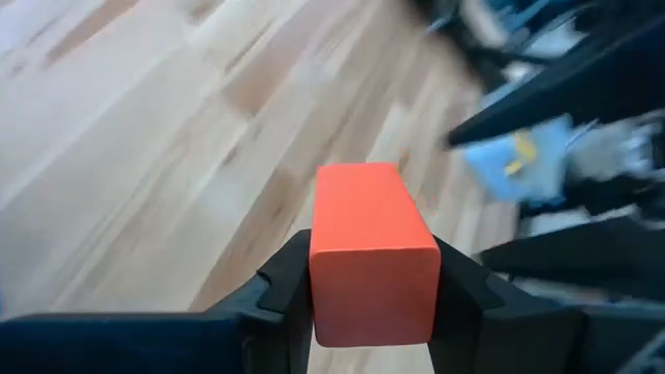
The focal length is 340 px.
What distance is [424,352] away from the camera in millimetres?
395

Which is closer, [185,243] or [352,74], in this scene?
[185,243]

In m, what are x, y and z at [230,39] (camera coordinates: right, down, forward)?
(-0.103, -0.148, 0.330)

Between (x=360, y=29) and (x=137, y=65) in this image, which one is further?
(x=360, y=29)

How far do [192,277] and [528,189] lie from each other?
0.478 metres

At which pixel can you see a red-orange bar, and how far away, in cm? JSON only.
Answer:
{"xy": [370, 249], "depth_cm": 7.7}

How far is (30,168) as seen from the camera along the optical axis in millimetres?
224

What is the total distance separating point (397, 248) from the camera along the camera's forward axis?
77 mm

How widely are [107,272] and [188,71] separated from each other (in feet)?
0.590

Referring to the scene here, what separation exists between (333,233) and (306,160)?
27.5 centimetres

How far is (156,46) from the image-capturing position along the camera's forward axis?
28.8 centimetres

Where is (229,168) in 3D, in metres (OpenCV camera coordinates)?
(-0.095, -0.019, 0.304)

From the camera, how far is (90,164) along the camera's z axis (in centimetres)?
24.4

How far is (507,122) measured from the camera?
161 millimetres

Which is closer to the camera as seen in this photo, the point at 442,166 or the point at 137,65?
the point at 137,65

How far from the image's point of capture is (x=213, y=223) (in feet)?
0.939

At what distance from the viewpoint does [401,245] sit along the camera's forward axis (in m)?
0.078
